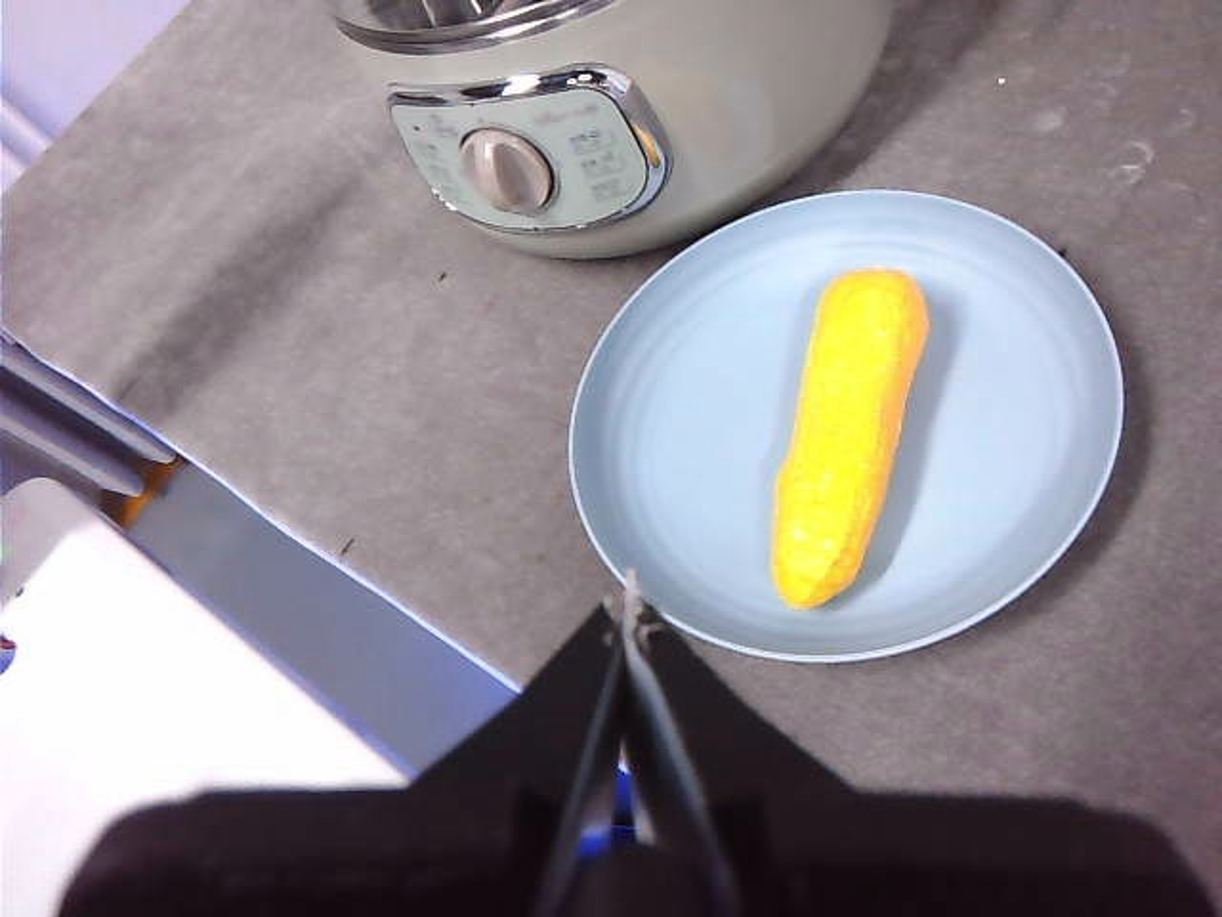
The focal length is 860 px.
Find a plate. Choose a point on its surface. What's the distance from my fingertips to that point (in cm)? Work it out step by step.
Where the fingertips would meet: at (625, 622), depth ~ 13.4 cm
Plate: at (669, 411), depth ~ 36.5 cm
Ahead = object depth - fingertip depth = 36.5 - 13.4 = 23.1 cm
Right of the fingertips ~ 1.8 cm
Down from the fingertips ~ -4.5 cm
Straight-line distance = sqrt(ahead**2 + right**2 + down**2) = sqrt(23.1**2 + 1.8**2 + (-4.5)**2) = 23.6 cm
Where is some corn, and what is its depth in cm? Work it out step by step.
Location: (846, 436)
Opposite edges: (804, 608), (884, 268)
Span in the image = sqrt((884 - 804)**2 + (608 - 268)**2) = 349 px
Actual span ~ 12.8 cm
Distance from the camera = focal length * actual span / span in the image = 860 * 12.8 / 349 = 31.5 cm
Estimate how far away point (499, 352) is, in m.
0.42
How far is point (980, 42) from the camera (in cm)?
40.9
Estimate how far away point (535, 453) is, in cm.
38.6
